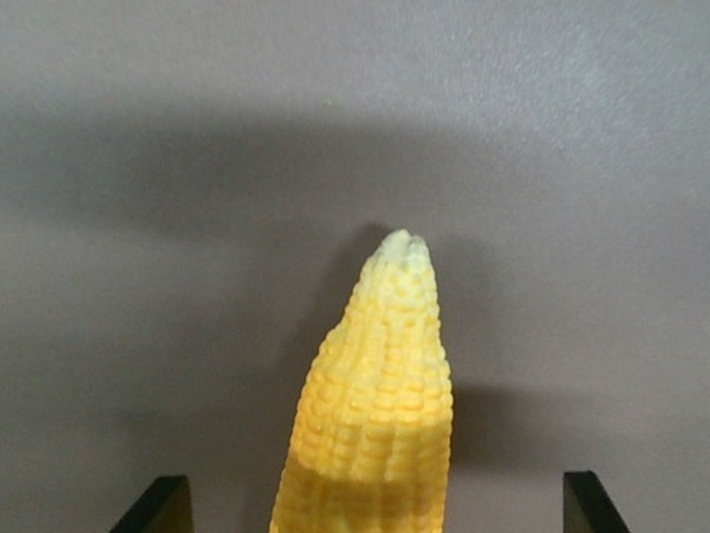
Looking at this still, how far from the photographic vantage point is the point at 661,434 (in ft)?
0.599

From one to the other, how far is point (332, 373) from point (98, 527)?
10.3cm

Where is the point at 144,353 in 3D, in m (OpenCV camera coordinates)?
(-0.060, 0.025, 0.188)

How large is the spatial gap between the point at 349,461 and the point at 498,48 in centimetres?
11.0

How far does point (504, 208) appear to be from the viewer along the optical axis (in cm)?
17.1

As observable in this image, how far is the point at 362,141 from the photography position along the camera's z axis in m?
0.170

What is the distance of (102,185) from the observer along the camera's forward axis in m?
0.178

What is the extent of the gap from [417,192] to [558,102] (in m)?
0.045

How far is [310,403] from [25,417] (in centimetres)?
9.4

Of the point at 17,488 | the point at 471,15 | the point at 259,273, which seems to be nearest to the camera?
the point at 471,15

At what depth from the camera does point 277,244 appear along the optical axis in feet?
0.584

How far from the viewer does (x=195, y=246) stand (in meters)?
0.180

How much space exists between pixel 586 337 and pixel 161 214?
0.408 feet

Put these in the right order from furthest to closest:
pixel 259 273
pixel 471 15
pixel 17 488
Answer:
pixel 17 488
pixel 259 273
pixel 471 15

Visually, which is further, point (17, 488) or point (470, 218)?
point (17, 488)

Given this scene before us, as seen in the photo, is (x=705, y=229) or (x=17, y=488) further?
(x=17, y=488)

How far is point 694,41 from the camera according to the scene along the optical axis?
15.7 cm

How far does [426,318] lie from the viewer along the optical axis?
15.3 centimetres

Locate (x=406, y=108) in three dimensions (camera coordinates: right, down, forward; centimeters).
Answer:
(1.4, -4.2, 16.7)

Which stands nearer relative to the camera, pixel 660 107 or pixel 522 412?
pixel 660 107

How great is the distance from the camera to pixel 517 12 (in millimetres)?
159

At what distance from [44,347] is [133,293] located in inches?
1.22

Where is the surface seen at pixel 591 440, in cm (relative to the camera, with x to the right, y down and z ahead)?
(7.1, 5.2, 18.5)
